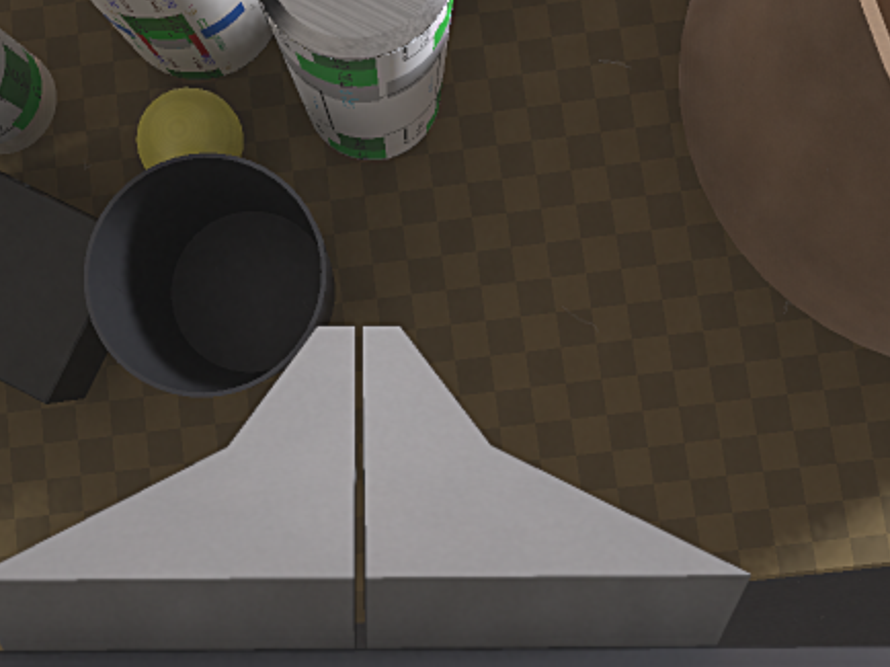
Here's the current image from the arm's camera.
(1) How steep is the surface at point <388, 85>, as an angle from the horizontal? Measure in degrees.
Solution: 90
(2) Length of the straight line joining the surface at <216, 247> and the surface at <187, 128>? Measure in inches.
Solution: 2.0
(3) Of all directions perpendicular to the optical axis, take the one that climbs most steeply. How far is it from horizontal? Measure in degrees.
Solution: 3
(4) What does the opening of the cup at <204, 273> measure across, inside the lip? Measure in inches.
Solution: 2.8
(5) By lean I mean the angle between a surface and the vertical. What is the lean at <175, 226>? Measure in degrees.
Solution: 3
